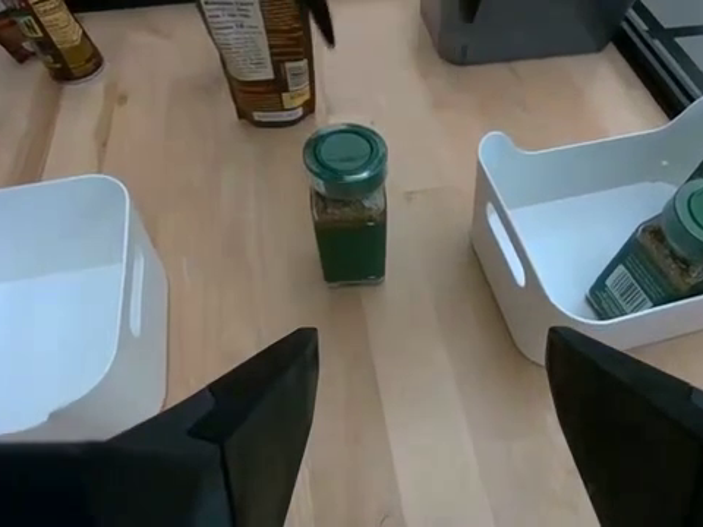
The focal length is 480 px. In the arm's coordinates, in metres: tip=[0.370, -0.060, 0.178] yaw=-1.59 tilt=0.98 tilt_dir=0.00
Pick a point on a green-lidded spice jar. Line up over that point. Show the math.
Green-lidded spice jar: pixel (346, 205)
Going straight down, the gripper lands at: (417, 492)
Gap right in the picture ~ -0.036 m
Gap up in the picture ~ 0.125 m
Picture right, in the arm's axes = (cos(yaw), sin(yaw)) = (cos(-1.59), sin(-1.59)) = (-0.019, -1.000)
Picture up, in the arm's axes = (-sin(yaw), cos(yaw)) = (1.000, -0.019)
Move = gap right * picture right + gap up * picture up = -0.036 * (-0.019, -1.000) + 0.125 * (1.000, -0.019) = (0.126, 0.034) m
New position = tip + move = (0.370, -0.060) + (0.126, 0.034) = (0.496, -0.026) m
Length of the move = sqrt(0.126**2 + 0.034**2) = 0.131 m
Already lined up (within 0.02 m)? 0.131 >= 0.02, so no
